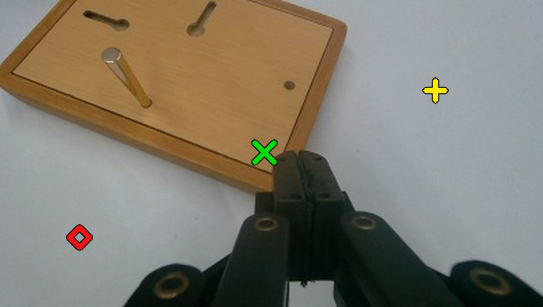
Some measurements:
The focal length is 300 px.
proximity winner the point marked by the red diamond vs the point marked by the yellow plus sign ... point marked by the red diamond
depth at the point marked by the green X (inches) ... 6.1
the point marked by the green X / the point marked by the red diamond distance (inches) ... 4.1
